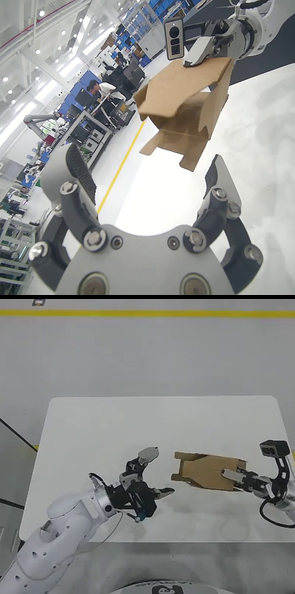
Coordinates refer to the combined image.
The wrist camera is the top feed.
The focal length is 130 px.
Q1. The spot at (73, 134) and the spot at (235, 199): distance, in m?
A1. 3.63

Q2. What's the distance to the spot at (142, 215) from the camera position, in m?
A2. 0.47

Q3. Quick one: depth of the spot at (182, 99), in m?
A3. 0.13

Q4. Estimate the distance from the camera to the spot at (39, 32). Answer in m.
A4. 4.06

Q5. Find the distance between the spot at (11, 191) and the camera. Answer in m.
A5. 5.04

